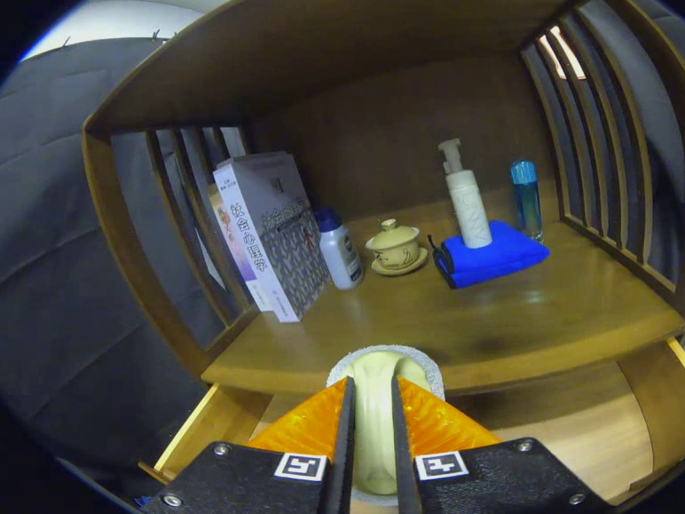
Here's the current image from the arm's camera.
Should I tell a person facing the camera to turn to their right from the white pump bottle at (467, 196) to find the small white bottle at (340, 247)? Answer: Yes
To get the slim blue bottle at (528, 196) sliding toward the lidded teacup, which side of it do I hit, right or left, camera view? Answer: Right
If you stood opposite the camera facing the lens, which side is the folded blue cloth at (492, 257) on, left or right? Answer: Left
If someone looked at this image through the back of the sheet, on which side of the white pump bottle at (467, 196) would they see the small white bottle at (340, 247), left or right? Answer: Right
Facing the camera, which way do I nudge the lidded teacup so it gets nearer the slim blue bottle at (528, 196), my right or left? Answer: Left
